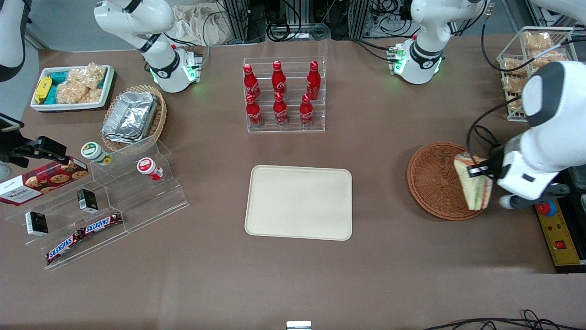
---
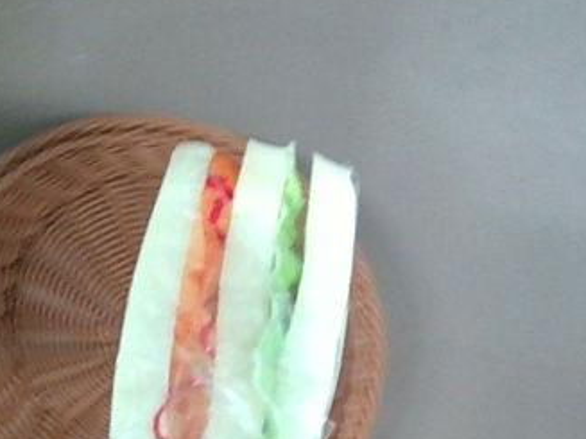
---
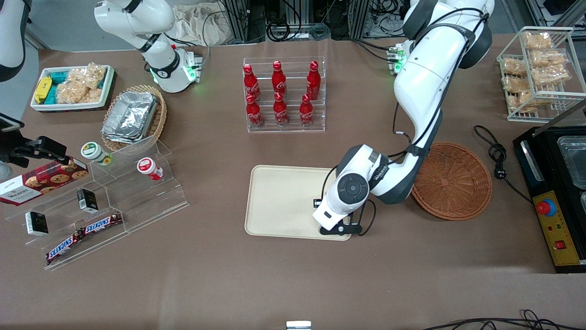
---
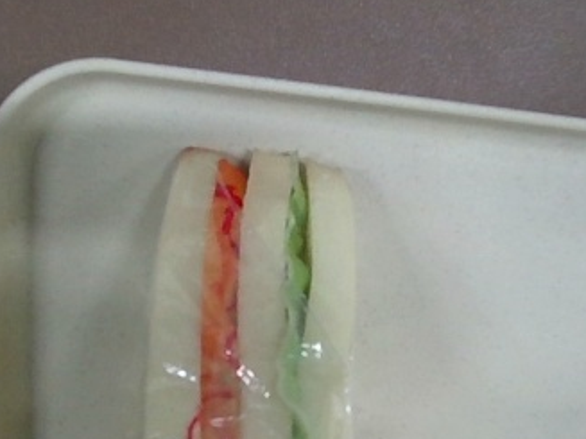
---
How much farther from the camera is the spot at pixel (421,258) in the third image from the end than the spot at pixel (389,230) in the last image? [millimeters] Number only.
262
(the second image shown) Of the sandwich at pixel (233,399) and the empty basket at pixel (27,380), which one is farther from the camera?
empty basket
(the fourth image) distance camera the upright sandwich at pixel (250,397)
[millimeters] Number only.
139
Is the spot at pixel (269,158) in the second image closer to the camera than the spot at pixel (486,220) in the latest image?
Yes.
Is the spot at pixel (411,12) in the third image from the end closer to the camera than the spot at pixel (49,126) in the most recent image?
No.
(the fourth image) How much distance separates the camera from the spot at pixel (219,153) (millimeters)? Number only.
197
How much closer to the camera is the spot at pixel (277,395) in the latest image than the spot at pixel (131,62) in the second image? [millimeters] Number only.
318
